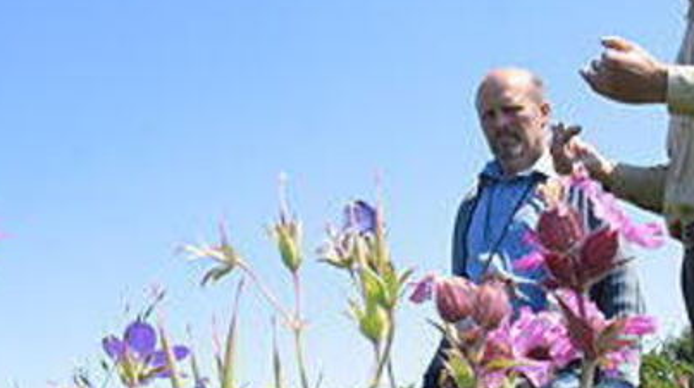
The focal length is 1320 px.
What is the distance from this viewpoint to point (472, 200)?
9.85 feet

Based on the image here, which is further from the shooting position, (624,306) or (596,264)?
(624,306)

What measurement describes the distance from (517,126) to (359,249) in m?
2.14

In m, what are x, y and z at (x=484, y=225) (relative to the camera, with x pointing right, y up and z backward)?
(0.30, -0.07, -2.85)

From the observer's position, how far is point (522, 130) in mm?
2935

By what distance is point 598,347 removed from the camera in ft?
2.34

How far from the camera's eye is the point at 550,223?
728mm

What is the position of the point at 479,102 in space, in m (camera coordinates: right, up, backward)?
(0.30, 0.21, -3.00)

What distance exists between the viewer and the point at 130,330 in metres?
0.94

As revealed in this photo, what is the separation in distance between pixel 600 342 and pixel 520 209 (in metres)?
2.03

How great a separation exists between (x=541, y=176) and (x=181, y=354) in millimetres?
1889

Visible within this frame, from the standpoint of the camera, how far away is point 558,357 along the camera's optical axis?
0.93 metres

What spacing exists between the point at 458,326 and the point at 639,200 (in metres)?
2.10

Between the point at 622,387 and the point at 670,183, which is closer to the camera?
the point at 622,387

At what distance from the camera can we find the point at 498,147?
295 centimetres

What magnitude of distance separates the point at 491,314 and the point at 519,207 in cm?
203

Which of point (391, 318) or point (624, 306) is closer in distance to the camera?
point (391, 318)

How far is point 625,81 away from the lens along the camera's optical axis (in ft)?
7.07

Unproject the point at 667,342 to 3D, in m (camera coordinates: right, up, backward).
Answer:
(2.58, -1.19, -10.63)

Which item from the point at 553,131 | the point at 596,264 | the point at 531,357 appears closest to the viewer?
the point at 596,264

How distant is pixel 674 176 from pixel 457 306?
1966 millimetres

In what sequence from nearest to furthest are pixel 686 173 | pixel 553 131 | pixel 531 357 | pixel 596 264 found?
pixel 596 264, pixel 531 357, pixel 553 131, pixel 686 173

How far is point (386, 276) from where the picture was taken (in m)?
0.80
